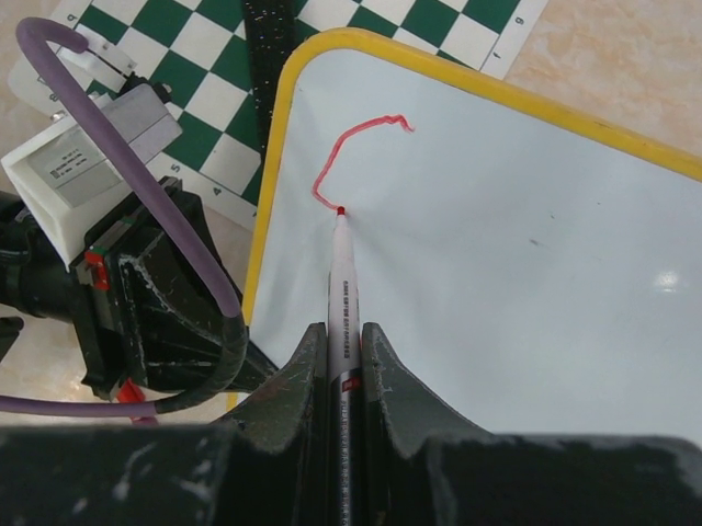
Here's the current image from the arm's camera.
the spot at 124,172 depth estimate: 14.2 cm
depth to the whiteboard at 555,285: 18.3 cm
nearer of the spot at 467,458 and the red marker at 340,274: the spot at 467,458
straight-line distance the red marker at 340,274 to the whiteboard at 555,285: 8.9 cm
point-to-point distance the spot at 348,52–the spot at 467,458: 14.4 cm
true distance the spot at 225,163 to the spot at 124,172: 23.3 cm
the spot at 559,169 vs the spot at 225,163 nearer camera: the spot at 559,169
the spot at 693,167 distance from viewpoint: 14.5 cm
